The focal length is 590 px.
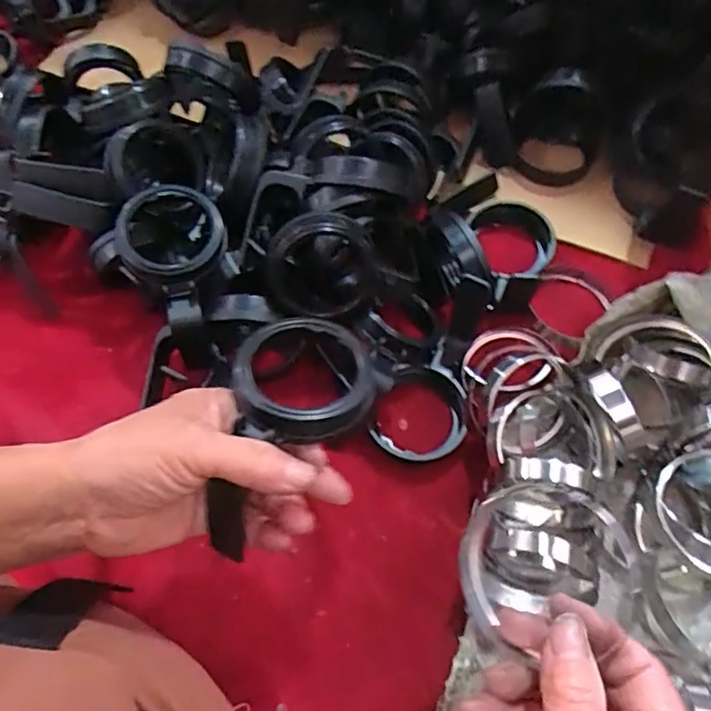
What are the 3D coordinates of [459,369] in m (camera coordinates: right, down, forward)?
(0.075, 0.010, 0.425)

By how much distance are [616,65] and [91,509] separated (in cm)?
48.8

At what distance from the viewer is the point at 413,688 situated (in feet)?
1.140

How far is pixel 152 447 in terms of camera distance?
24.9 centimetres

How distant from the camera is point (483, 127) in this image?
50.3 centimetres

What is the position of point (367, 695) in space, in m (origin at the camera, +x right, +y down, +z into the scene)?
(0.007, 0.200, 0.349)

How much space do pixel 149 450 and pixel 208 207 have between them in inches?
8.41

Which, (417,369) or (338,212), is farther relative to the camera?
(417,369)

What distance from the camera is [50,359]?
1.559 ft

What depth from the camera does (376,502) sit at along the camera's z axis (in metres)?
0.398

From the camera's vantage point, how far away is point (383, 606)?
371 mm

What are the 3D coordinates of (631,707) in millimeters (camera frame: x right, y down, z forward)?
(99, 127, 214)

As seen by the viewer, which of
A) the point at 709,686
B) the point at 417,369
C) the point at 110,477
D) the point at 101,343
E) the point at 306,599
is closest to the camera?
the point at 110,477

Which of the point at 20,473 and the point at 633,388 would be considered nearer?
the point at 20,473

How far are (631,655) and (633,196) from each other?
393 millimetres

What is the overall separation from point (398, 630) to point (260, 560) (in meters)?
0.099

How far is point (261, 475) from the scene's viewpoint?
0.259 meters

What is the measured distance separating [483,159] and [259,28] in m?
0.290

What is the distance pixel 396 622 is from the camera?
365 mm

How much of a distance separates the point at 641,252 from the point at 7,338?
52.4 cm

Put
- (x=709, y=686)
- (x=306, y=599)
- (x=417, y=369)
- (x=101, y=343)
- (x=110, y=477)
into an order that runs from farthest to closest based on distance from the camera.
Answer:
(x=101, y=343), (x=417, y=369), (x=306, y=599), (x=709, y=686), (x=110, y=477)

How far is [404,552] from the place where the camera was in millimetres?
385

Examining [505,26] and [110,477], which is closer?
[110,477]
